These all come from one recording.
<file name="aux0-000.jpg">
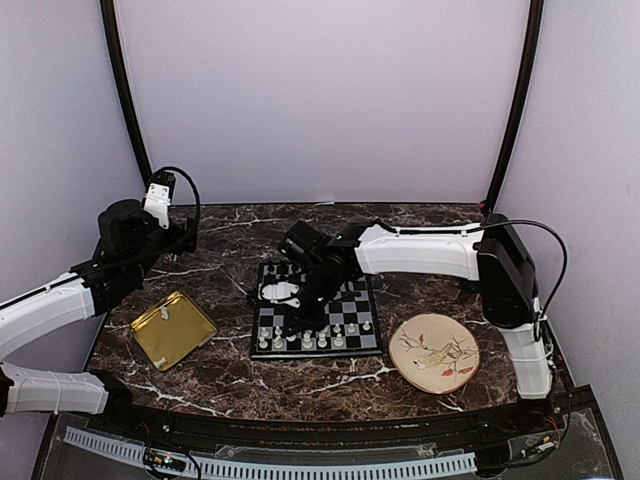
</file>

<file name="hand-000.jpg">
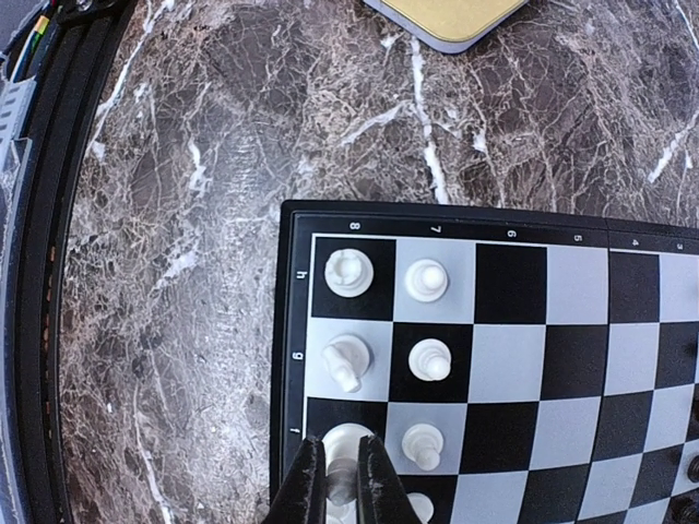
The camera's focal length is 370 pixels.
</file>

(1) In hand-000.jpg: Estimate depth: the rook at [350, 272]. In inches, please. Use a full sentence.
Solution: The estimated depth of the rook at [350, 272] from the camera is 5.3 in.
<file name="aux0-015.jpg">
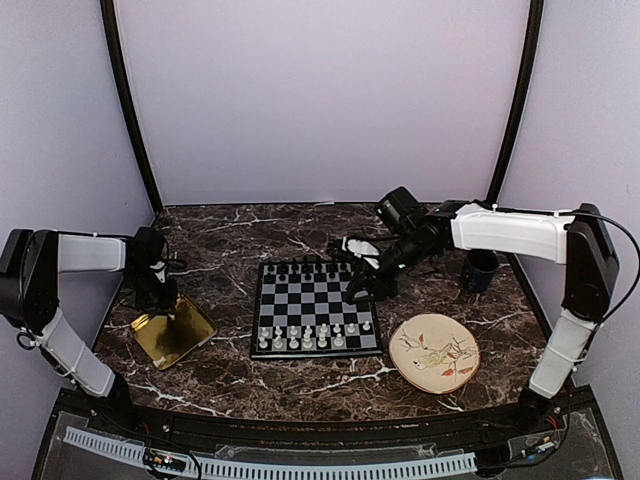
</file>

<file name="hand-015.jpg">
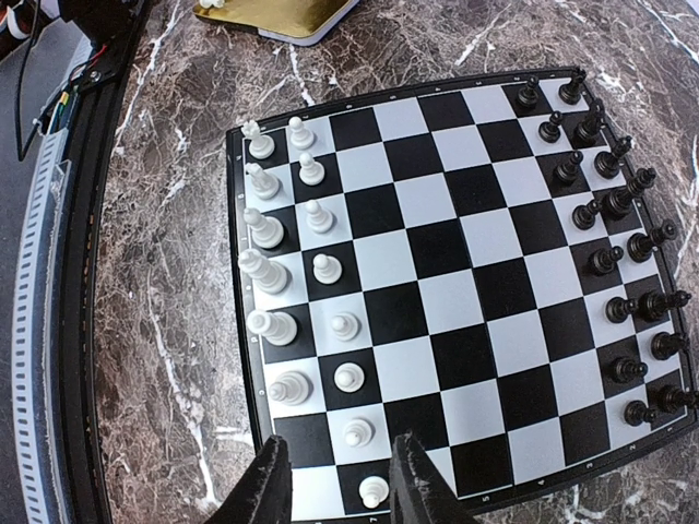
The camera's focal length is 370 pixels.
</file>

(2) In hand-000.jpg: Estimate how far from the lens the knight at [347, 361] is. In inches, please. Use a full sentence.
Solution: The camera sees the knight at [347, 361] at a depth of 4.9 in.
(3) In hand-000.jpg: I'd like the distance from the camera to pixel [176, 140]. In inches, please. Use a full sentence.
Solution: Pixel [176, 140] is at a depth of 6.9 in.
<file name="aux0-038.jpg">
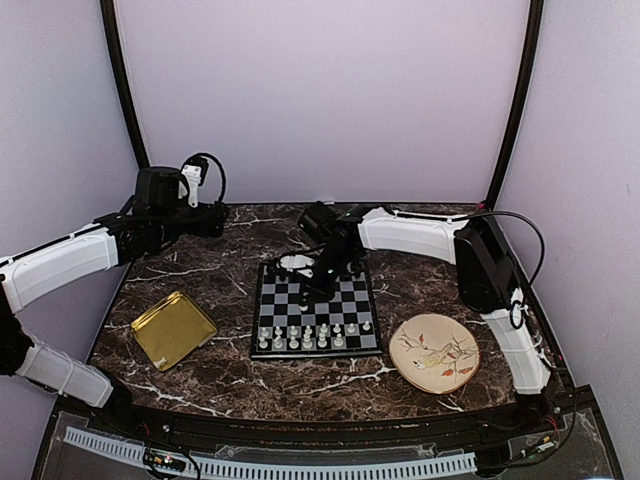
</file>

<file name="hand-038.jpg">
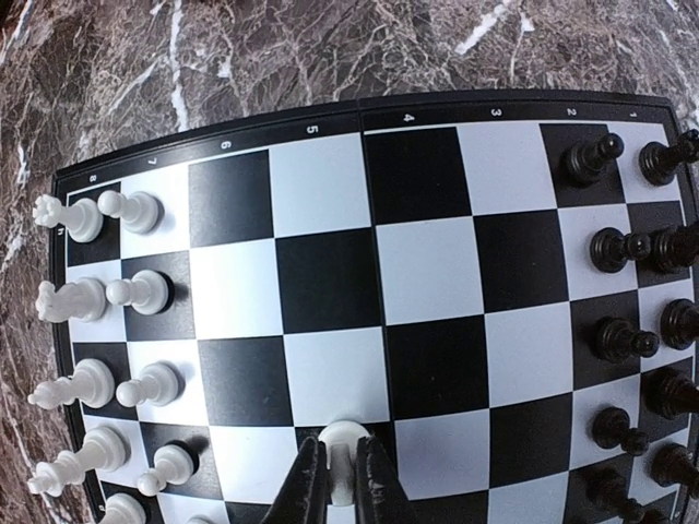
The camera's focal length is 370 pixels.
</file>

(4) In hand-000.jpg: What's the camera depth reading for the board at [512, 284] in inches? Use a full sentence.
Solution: The camera depth at the board at [512, 284] is 5.4 in.
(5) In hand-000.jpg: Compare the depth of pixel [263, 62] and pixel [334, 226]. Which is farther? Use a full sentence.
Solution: Of the pair pixel [263, 62] and pixel [334, 226], the one farther out is pixel [263, 62].
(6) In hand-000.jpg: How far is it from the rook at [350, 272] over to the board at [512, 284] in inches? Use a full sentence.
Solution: The Euclidean distance from the rook at [350, 272] to the board at [512, 284] measures 2.6 in.
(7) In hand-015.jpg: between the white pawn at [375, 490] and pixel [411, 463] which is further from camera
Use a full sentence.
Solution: Given the white pawn at [375, 490] and pixel [411, 463], the farther one from the lens is the white pawn at [375, 490].
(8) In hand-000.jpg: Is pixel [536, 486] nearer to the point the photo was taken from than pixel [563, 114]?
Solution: Yes.
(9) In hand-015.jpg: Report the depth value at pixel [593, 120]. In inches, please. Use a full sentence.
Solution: The image puts pixel [593, 120] at a depth of 7.7 in.
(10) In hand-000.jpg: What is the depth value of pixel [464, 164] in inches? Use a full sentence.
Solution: Pixel [464, 164] sits 6.3 in from the camera.
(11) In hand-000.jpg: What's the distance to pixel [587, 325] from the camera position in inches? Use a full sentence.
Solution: Pixel [587, 325] sits 5.2 in from the camera.
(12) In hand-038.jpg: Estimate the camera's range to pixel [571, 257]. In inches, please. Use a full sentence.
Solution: Measured from the camera, pixel [571, 257] is 4.3 in away.
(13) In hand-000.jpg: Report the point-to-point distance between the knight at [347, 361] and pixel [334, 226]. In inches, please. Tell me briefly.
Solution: Straight-line distance, the knight at [347, 361] to pixel [334, 226]: 2.1 in.
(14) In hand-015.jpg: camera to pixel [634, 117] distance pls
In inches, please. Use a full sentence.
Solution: The distance between the lens and pixel [634, 117] is 8.9 in.
